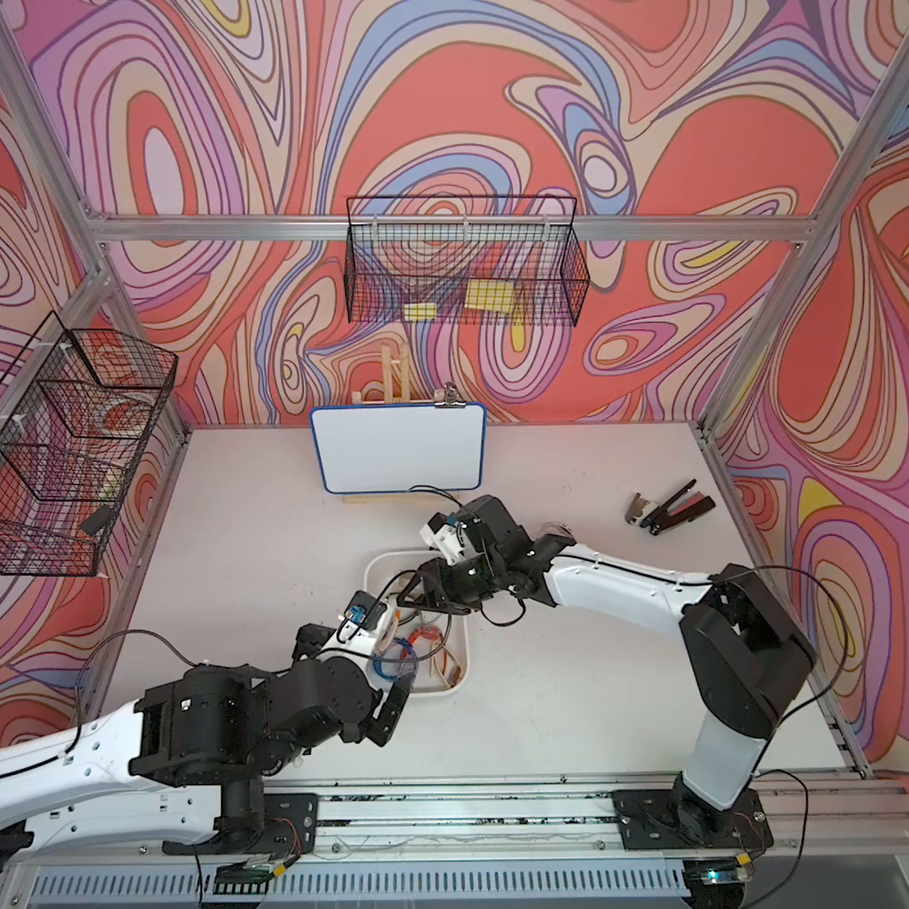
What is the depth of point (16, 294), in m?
0.774
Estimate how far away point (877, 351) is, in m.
0.805
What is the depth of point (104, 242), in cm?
91.6
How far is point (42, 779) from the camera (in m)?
0.431
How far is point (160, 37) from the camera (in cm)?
74.1
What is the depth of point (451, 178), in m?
0.877
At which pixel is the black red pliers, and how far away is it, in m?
(657, 516), 1.034 m
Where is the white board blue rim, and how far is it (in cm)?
(359, 448), 98.8 cm
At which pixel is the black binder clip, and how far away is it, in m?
(450, 400), 0.917 m
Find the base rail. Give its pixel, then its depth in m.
(543, 844), 0.742 m
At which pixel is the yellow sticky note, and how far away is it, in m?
(497, 295), 0.913 m
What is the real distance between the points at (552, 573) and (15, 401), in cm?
72.2
